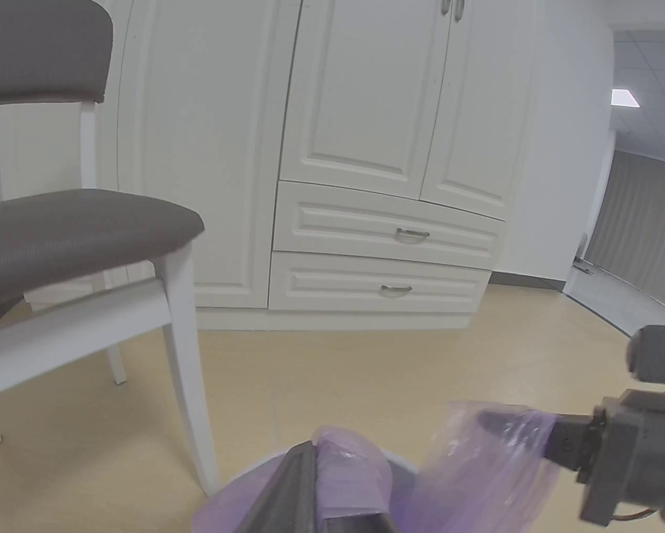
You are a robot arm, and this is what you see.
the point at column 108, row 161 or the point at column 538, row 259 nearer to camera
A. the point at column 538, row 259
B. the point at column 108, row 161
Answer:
B
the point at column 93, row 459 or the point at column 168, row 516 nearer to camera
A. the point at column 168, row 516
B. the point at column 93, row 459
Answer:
A
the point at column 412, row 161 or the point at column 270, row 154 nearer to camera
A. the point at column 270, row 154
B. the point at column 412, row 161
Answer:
A
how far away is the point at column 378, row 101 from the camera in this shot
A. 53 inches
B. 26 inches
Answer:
B
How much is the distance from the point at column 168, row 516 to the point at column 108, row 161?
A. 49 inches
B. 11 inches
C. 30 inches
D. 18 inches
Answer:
C
